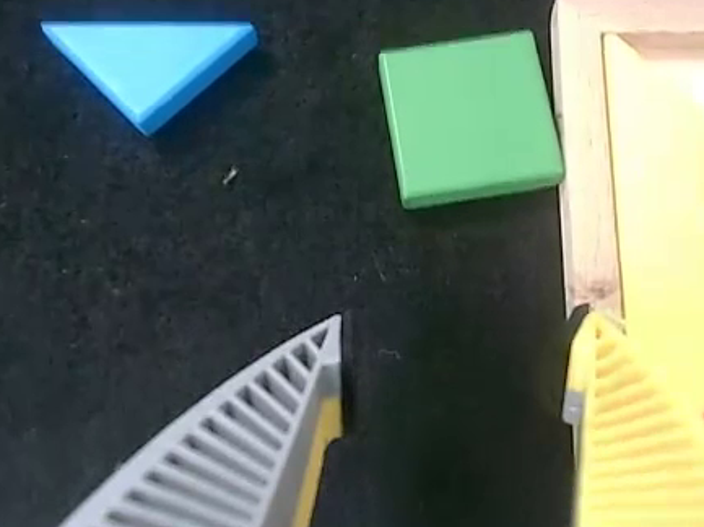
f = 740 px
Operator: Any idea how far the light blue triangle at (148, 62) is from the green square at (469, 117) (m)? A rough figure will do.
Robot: Approx. 0.07 meters
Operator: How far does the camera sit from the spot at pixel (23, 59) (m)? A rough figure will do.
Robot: Approx. 0.17 meters
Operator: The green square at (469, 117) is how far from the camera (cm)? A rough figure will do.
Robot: Approx. 16 centimeters
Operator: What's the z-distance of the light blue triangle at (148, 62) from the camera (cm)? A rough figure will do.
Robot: Approx. 16 centimeters
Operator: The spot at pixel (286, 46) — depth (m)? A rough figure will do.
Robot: Approx. 0.17 meters
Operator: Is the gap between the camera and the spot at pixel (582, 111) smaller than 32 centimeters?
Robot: Yes
